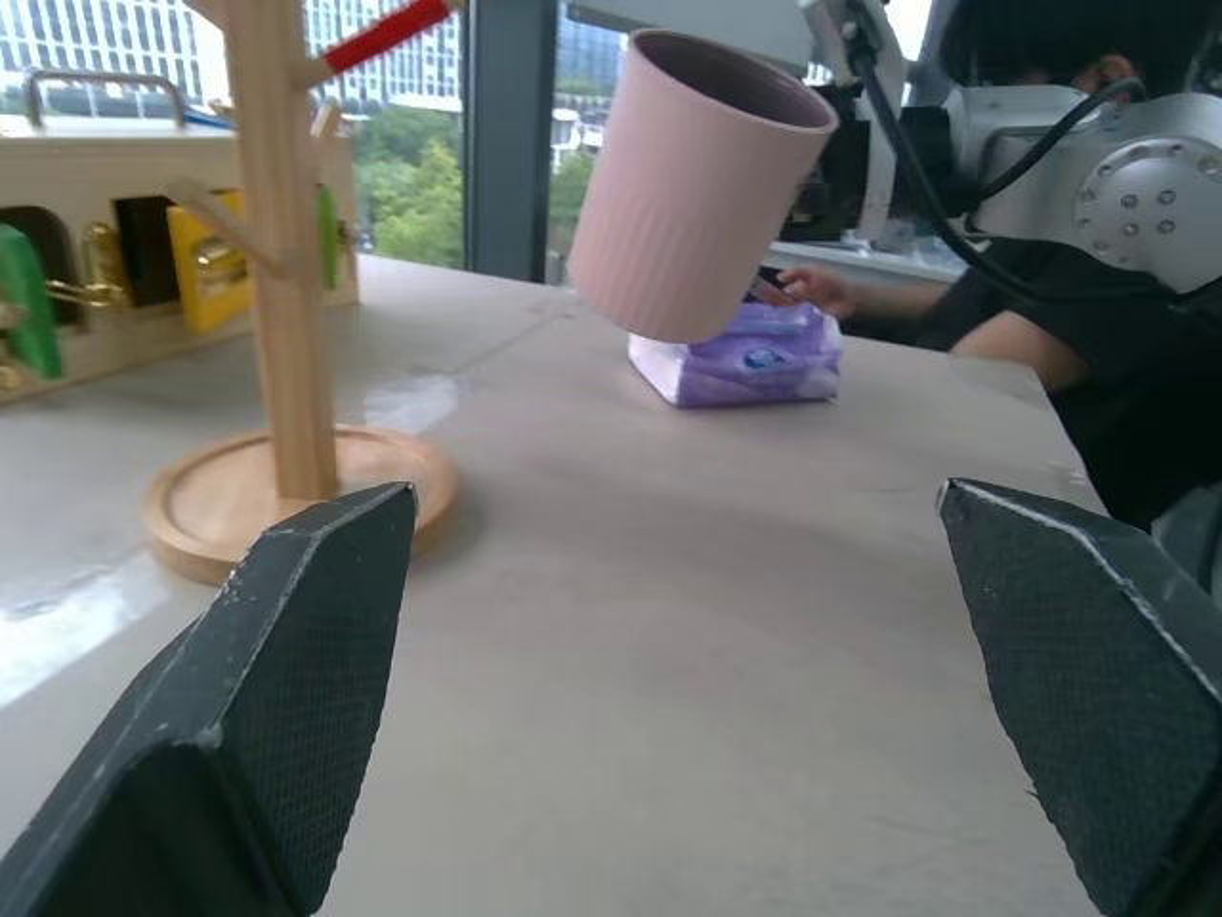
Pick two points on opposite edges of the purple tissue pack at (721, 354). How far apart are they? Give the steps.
True span ~ 14.3 cm
Edges: (631, 360), (842, 347)
Apparent span = sqrt((842 - 631)**2 + (360 - 347)**2) = 211 px
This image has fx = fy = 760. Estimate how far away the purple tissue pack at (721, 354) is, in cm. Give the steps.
Distance from the camera = focal length * true span / apparent span = 760 * 14.3 / 211 = 51.5 cm
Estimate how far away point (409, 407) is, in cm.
45.7
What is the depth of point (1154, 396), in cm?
79.0
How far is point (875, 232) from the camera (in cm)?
34.5
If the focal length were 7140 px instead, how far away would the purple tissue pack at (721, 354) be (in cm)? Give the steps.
Distance from the camera = focal length * true span / apparent span = 7140 * 14.3 / 211 = 483.9 cm
